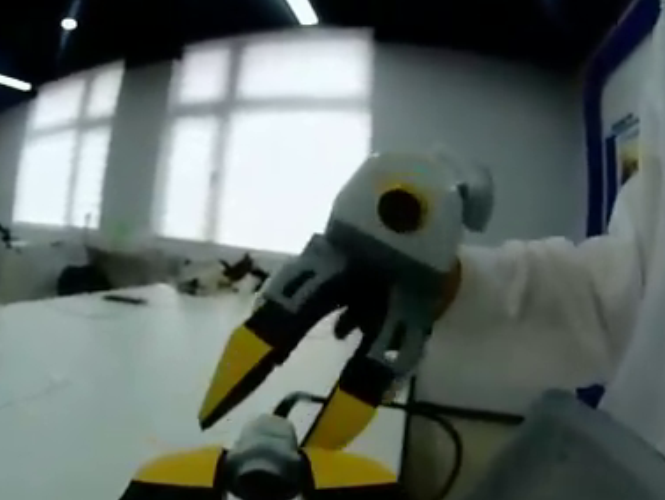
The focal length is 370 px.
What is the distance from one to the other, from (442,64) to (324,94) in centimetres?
90.3

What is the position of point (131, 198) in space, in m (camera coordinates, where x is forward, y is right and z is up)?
(2.836, -1.702, 0.478)

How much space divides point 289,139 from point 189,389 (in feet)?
7.37

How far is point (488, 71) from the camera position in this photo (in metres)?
2.31

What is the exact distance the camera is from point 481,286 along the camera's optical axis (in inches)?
11.03

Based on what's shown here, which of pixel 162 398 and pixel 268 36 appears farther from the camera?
pixel 268 36

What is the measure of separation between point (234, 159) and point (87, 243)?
5.190ft

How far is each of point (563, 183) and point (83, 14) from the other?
414.0 centimetres

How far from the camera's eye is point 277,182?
2.62m

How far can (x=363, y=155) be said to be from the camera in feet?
8.22

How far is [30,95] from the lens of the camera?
3090mm

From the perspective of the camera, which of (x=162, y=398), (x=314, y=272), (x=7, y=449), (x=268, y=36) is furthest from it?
(x=268, y=36)

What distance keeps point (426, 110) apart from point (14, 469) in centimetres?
268.2

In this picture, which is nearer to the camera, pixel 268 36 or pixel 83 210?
pixel 268 36

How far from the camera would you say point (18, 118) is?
10.211 ft

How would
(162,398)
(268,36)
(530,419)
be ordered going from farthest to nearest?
(268,36)
(162,398)
(530,419)

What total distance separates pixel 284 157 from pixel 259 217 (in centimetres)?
47.0

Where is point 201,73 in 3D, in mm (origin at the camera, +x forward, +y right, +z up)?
(2736, -1027, 1512)

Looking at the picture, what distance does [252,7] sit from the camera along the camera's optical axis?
2629 millimetres

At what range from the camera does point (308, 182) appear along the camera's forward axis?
257.5cm

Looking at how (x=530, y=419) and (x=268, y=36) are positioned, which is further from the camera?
(x=268, y=36)

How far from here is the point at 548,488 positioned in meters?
0.19

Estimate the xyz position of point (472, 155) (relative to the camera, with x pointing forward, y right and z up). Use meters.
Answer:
(2.351, 0.964, 0.637)
